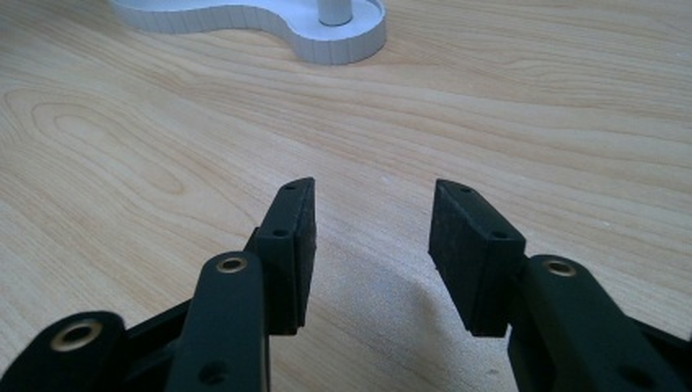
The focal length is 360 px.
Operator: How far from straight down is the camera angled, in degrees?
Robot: 37 deg
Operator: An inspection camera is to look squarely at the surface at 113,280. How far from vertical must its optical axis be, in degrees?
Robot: 0 deg
